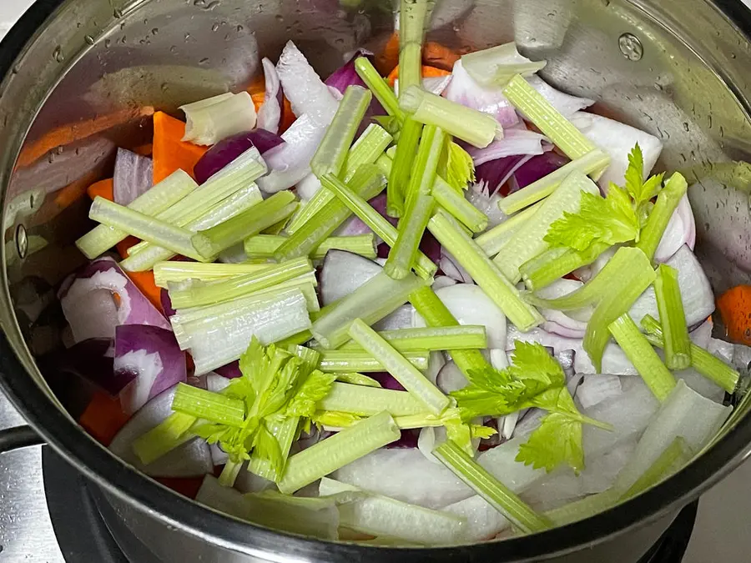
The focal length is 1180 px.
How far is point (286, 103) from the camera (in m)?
0.486
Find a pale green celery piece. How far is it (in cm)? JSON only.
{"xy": [433, 338], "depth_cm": 42.1}
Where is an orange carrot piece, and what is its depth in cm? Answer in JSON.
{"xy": [172, 148], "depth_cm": 46.8}
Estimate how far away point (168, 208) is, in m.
0.452
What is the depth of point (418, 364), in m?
0.421
